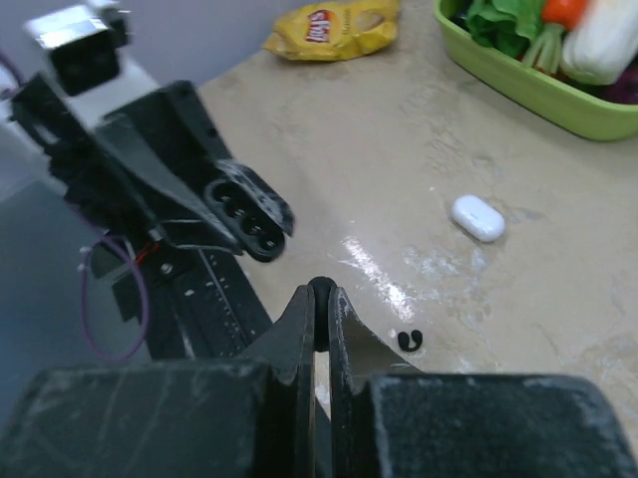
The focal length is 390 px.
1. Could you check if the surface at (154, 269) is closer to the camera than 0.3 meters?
no
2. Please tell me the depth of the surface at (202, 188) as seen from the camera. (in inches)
11.5
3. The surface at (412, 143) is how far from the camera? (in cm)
55.4
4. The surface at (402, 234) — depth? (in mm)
491
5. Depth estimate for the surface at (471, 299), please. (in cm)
43.5
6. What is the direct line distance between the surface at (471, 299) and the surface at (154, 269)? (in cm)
41.0
